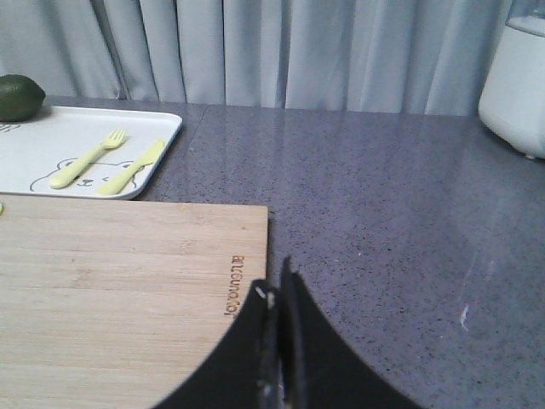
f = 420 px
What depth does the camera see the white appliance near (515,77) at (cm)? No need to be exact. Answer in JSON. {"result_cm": 57}
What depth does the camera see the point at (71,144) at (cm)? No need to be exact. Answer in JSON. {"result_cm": 58}
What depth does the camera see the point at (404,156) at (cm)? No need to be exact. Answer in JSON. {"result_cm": 60}
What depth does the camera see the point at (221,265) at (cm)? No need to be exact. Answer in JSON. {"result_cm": 35}
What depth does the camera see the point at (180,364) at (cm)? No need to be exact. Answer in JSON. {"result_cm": 26}
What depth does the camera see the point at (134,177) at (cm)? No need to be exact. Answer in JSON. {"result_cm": 50}
